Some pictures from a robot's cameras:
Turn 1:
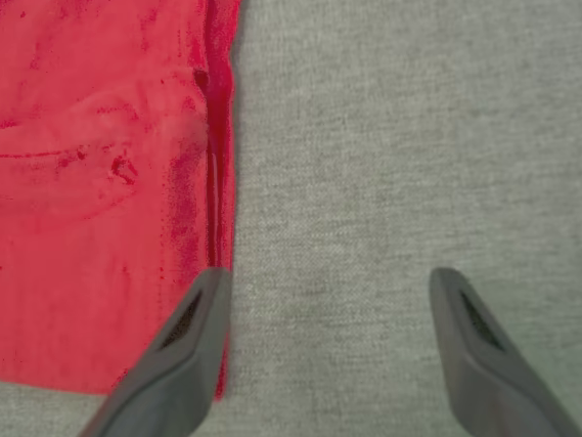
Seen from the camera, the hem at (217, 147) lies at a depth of 0.15 m.
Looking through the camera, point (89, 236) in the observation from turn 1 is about 0.16 m away.
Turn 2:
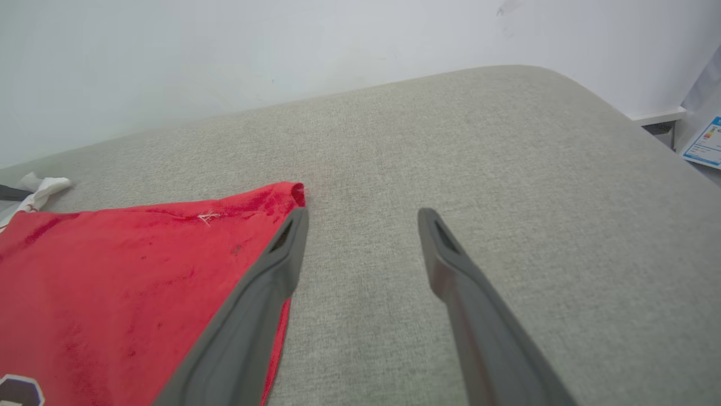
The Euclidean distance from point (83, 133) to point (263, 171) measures 0.59 m.
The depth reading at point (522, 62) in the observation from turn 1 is 0.14 m.
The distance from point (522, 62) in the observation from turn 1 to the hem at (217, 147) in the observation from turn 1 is 0.09 m.
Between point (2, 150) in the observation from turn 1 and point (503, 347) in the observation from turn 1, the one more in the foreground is point (503, 347) in the observation from turn 1.
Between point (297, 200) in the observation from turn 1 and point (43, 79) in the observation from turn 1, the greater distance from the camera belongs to point (43, 79) in the observation from turn 1.
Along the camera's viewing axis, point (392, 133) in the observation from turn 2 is 0.27 m out.
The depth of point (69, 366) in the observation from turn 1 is 0.15 m.
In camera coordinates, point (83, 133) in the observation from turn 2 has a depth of 0.56 m.
